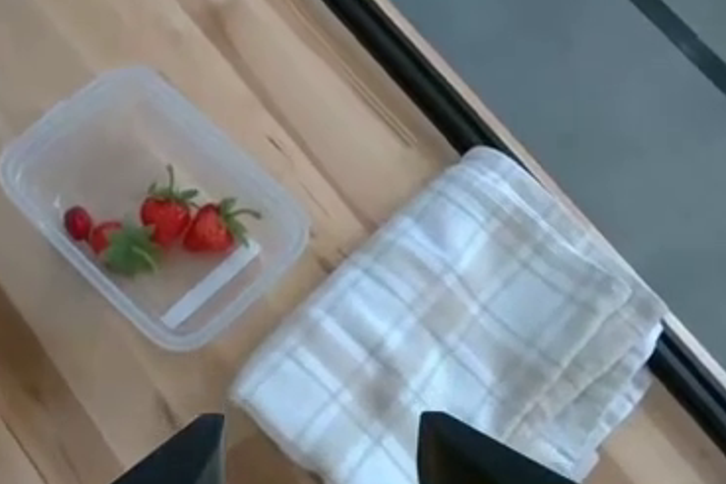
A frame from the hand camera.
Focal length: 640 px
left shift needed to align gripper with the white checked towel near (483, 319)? nope
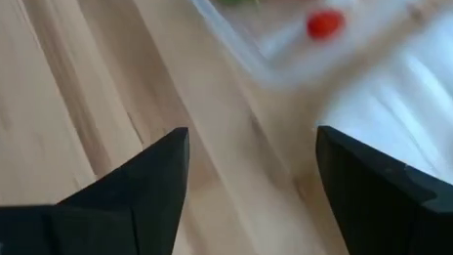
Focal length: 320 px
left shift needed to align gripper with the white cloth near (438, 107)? nope
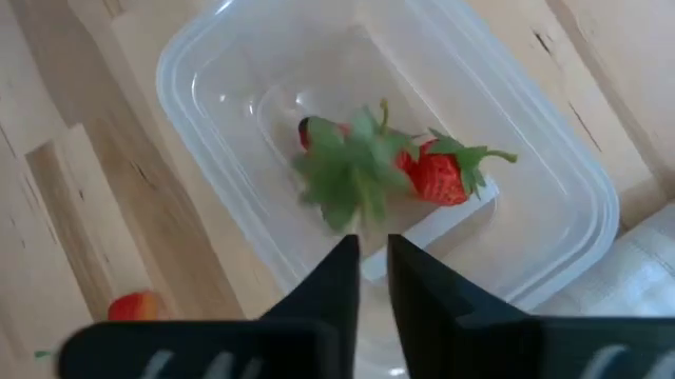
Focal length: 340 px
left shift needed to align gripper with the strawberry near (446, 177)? nope
